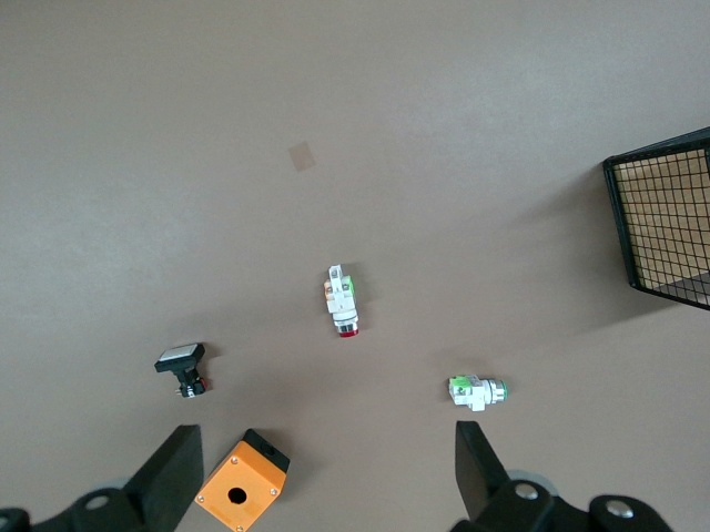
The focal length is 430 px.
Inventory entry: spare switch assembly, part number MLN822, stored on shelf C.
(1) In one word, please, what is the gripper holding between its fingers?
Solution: Nothing
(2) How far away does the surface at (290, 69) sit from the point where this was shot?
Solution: 19.0 in.
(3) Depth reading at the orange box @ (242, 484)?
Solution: 19.4 in.
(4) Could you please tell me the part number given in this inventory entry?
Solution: Part number MLN822
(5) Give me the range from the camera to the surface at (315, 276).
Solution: 20.4 in.
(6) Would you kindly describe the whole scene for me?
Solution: Several small parts are spread out on a plain greyish surface, including white ones with red or green details and a black and silver one. An orange box with a round black spot is near the bottom, close to the dark gripper fingers. Part of a black wire mesh container is visible at the right edge.
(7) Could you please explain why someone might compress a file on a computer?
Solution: Compressing a file makes it take up less storage space and quicker to send.
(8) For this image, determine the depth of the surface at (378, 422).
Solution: 21.5 in.
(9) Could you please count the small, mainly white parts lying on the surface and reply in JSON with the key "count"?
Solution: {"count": 2}
